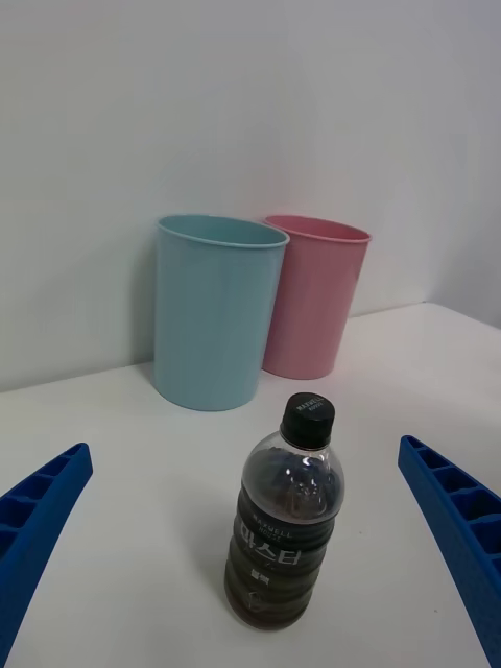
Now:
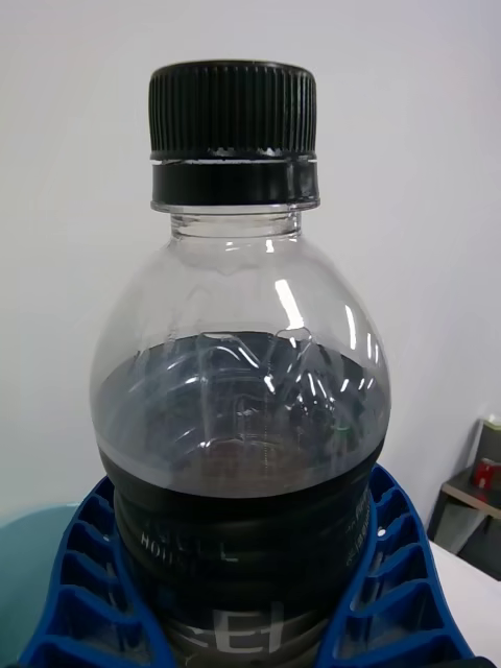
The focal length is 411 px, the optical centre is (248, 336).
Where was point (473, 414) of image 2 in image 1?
out of view
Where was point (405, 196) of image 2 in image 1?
out of view
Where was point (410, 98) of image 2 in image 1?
out of view
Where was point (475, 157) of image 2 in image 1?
out of view
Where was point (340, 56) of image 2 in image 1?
out of view
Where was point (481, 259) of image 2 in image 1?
out of view
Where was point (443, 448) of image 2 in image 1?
out of view
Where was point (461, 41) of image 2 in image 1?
out of view
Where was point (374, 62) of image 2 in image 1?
out of view
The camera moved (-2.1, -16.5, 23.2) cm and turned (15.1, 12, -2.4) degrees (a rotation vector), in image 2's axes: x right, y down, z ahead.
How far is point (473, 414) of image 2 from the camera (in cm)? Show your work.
In image 1: out of view, so can't triangulate
Depth ≈ 114.2 cm
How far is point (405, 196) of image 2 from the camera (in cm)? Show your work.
In image 1: out of view, so can't triangulate
Depth ≈ 60.9 cm
